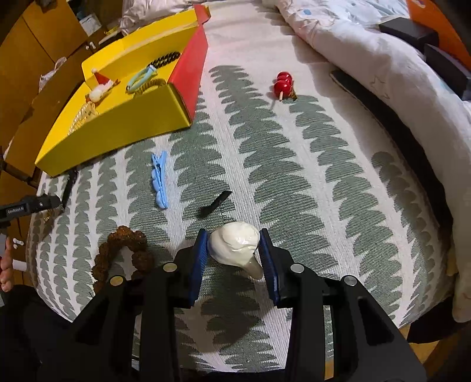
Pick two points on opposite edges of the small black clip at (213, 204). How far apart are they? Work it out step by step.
Real size ≈ 3.4 cm
Opposite edges: (199, 217), (229, 190)
Apparent size = sqrt((229 - 199)^2 + (217 - 190)^2) = 40 px
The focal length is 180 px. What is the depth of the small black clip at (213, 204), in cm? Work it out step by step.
Depth = focal length * real size / apparent size = 180 * 3.4 / 40 = 15.3 cm
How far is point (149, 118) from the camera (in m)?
0.158
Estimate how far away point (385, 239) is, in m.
0.111
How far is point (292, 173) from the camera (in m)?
0.148
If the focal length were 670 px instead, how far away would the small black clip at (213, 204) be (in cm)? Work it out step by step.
Depth = focal length * real size / apparent size = 670 * 3.4 / 40 = 57.0 cm
